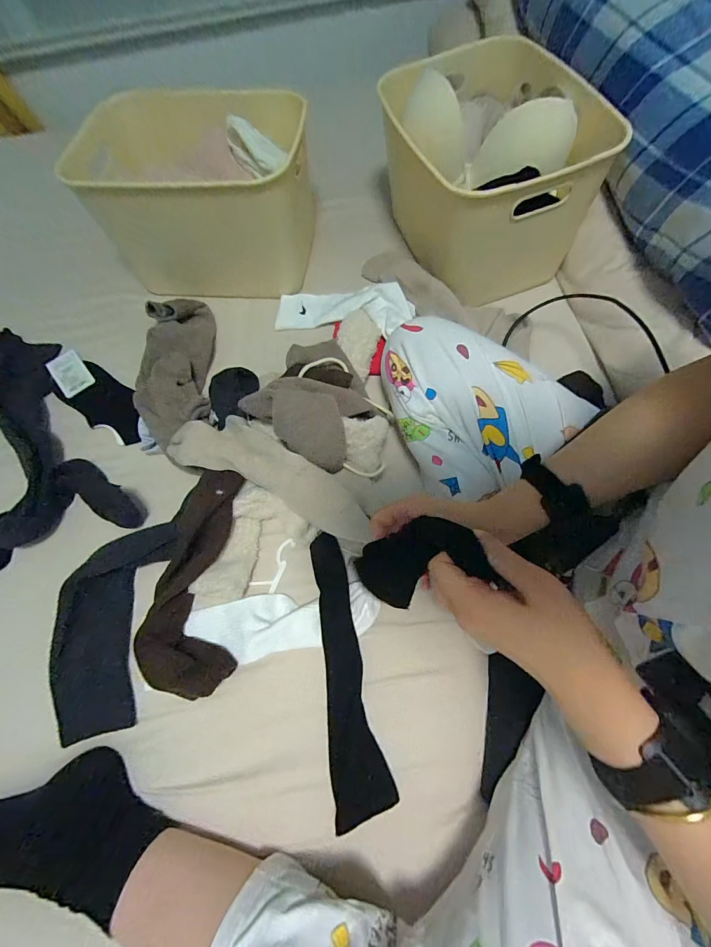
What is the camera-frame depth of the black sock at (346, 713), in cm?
43.9
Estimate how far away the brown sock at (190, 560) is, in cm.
46.1
